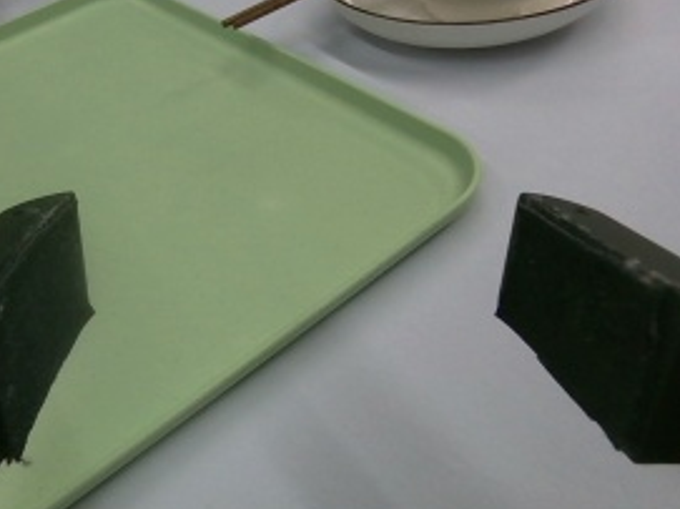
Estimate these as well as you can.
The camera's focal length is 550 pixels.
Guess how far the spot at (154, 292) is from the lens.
21.6 centimetres
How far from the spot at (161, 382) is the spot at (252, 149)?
13.3 centimetres
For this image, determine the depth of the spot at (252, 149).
27.4 centimetres
